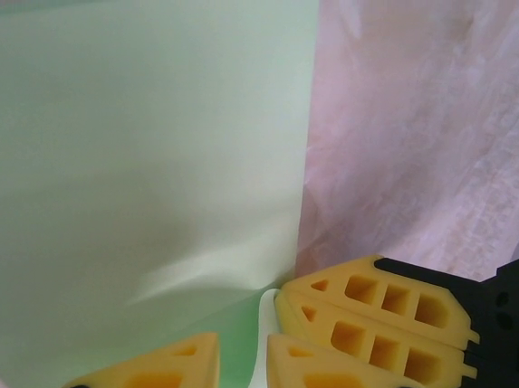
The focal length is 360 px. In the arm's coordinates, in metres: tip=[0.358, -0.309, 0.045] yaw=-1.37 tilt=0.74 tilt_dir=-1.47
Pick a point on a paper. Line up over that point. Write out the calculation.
Paper: at (132, 131)
Where the gripper would land: (187, 299)
Error right in the picture ≈ -0.009 m
Error up in the picture ≈ 0.054 m
Picture right, in the arm's axes = (cos(yaw), sin(yaw)) = (cos(-1.37), sin(-1.37)) = (0.199, -0.980)
Picture up, in the arm's axes = (-sin(yaw), cos(yaw)) = (0.980, 0.199)
Move = error right · picture right + error up · picture up = -0.009 · (0.199, -0.980) + 0.054 · (0.980, 0.199) = (0.051, 0.020) m
Goal = tip + move = (0.358, -0.309) + (0.051, 0.020) = (0.409, -0.289) m
Length of the move = √(0.051² + 0.020²) = 0.055 m
Lined up before moving (within 0.02 m)? 0.055 ≥ 0.02, so no
